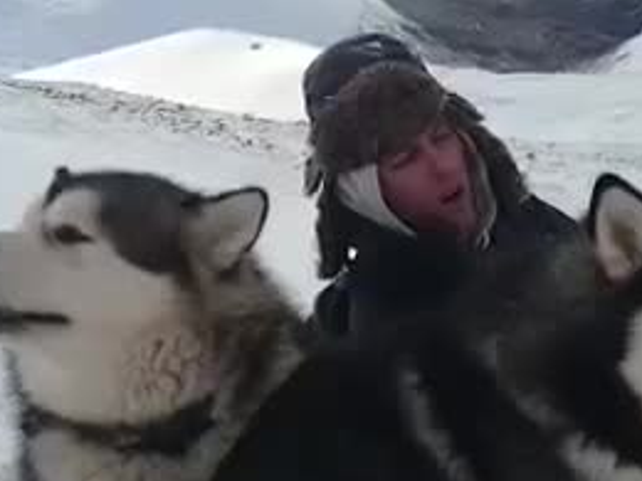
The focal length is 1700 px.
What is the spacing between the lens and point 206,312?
2864 mm

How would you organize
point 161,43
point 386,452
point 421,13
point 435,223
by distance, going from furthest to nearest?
point 421,13 → point 161,43 → point 435,223 → point 386,452

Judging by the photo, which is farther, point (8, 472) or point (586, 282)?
point (8, 472)

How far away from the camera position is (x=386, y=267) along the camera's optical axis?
3269 mm

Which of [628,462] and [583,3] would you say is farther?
[583,3]

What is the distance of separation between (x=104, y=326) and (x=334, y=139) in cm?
74

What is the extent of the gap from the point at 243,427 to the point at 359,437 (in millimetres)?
262

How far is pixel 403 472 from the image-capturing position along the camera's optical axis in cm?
262

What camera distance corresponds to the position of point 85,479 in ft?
9.12

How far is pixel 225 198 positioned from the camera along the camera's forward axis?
2.88 m

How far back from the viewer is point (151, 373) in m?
2.80

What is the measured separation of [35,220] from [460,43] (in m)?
21.3

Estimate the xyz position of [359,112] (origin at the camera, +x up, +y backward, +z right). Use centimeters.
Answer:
(25, -328, 7)

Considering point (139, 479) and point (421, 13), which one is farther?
point (421, 13)

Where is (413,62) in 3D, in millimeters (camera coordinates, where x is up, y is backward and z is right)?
(369, -3553, 193)

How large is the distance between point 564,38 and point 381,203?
2165 cm

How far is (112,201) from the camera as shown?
115 inches

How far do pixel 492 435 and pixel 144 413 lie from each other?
57 cm

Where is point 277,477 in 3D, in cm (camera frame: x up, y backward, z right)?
(-36, -257, -7)

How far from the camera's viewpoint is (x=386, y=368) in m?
2.74

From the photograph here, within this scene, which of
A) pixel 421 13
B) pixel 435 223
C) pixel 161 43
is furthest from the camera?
pixel 421 13

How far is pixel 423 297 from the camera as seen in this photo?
10.4ft

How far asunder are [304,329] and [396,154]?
427 millimetres
